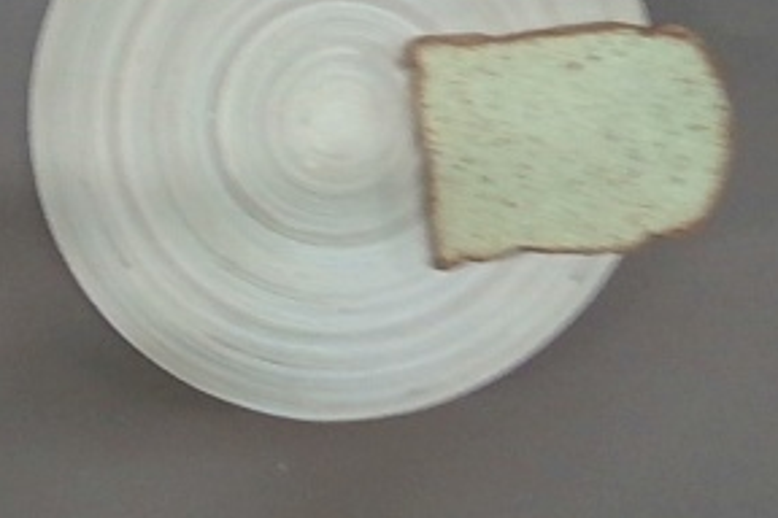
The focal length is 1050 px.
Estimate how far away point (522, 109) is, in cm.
49.8
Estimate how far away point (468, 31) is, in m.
0.514
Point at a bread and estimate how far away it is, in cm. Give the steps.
Position in the image: (571, 136)
Opposite edges: (421, 152), (731, 128)
Size in pixels = √((731 − 421)² + (152 − 128)²) = 311 px
Physical size ≈ 14.3 cm
Distance = focal length × physical size / size in pixels = 1050 × 14.3 / 311 = 48.3 cm
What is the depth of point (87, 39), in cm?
49.7
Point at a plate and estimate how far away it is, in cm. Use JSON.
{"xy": [222, 122], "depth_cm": 52.3}
